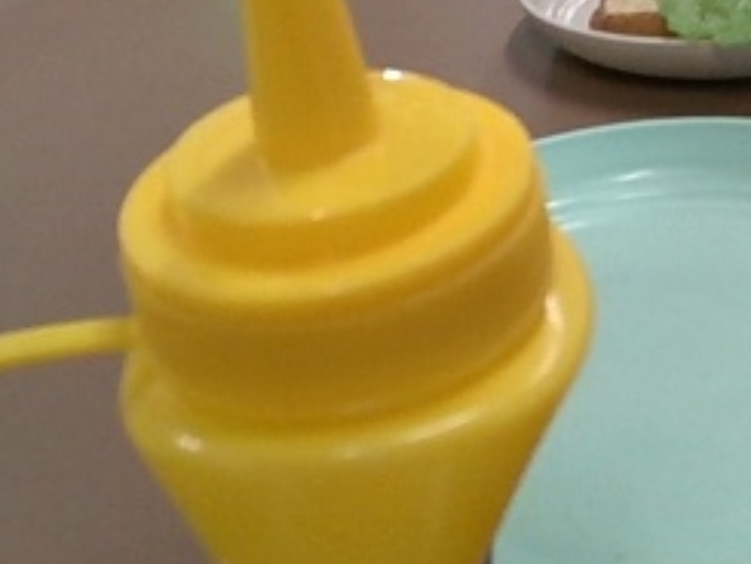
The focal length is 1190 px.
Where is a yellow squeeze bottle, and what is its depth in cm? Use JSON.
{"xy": [363, 295], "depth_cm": 8.9}
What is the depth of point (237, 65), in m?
0.57
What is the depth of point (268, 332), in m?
0.09
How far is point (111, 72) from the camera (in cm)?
58.7
